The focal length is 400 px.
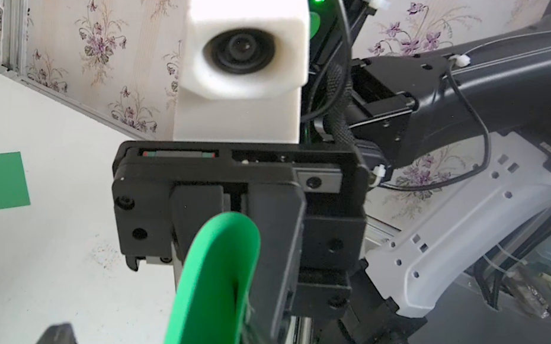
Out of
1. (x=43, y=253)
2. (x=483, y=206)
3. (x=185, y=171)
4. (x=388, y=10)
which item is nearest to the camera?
(x=185, y=171)

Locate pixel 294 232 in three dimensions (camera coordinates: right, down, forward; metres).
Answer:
(0.005, 0.018, 0.145)

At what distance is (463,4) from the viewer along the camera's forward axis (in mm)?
668

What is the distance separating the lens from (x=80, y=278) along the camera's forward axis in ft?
1.632

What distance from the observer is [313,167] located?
17.1 centimetres

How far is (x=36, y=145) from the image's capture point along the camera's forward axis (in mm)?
620

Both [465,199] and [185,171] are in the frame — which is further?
[465,199]

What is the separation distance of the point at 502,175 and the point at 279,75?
39.3 centimetres

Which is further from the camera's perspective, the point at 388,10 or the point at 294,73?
the point at 388,10

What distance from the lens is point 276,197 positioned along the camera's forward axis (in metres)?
0.152

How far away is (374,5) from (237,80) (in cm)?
14.7

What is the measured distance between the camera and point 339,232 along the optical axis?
178 millimetres

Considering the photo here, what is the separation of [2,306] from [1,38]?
2.031 ft

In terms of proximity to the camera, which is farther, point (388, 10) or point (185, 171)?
point (388, 10)

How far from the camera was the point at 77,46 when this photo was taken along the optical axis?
0.778 meters

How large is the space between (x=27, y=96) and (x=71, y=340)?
77.7cm

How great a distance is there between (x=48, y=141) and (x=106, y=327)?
0.345m

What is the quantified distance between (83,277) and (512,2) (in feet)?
2.288

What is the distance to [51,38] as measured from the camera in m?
0.777

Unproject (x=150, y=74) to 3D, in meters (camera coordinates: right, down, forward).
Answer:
(-0.257, -0.190, 0.784)

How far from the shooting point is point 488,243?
18.76 inches

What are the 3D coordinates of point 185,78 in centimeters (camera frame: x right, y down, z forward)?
(-2.5, -2.5, 11.0)

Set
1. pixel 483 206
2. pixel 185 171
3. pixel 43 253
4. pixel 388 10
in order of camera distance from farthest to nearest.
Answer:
1. pixel 388 10
2. pixel 43 253
3. pixel 483 206
4. pixel 185 171
